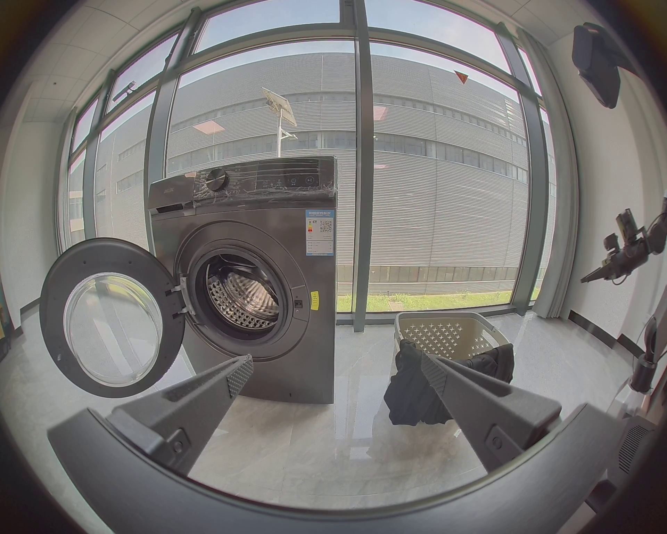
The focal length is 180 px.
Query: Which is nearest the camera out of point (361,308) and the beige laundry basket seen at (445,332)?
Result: The beige laundry basket seen at (445,332)
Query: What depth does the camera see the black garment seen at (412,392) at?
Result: Roughly 389 mm
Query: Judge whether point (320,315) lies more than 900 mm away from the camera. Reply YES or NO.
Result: NO
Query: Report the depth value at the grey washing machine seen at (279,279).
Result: Roughly 459 mm
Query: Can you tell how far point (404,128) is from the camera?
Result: Roughly 870 mm
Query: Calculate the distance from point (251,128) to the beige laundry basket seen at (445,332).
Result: Roughly 1511 mm
